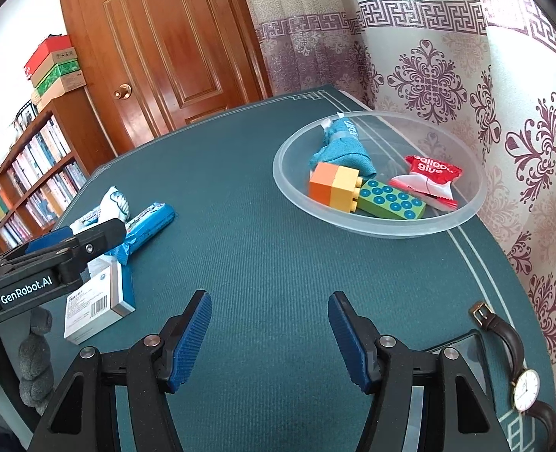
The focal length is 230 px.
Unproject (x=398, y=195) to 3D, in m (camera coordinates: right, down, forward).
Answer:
(0.105, -0.027, 0.184)

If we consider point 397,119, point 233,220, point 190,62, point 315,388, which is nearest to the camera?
point 315,388

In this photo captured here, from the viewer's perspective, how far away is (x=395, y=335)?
0.124 m

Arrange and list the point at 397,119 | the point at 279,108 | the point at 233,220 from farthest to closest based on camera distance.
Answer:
1. the point at 279,108
2. the point at 397,119
3. the point at 233,220

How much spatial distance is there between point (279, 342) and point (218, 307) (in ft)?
0.190

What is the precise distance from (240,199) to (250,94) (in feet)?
2.548

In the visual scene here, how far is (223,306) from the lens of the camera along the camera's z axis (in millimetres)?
169

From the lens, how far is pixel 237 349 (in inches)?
5.59

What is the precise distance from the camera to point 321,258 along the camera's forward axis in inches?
7.11

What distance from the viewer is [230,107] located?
0.872m

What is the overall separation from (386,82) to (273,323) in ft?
1.253

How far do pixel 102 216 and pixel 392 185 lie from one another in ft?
1.110

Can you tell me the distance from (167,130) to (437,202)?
1.031m

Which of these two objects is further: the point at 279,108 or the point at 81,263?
the point at 279,108

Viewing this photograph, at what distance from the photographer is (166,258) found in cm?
22.3

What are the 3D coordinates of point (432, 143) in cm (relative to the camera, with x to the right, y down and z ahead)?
(19.9, -10.7, 24.0)

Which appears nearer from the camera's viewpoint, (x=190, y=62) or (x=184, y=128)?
(x=184, y=128)

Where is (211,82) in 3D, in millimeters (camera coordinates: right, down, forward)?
(-261, -582, 789)

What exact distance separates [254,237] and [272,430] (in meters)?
0.160

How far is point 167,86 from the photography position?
2.489 feet

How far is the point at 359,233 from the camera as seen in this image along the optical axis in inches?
6.12

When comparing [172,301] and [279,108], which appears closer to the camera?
[172,301]

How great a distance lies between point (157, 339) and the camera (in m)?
0.070
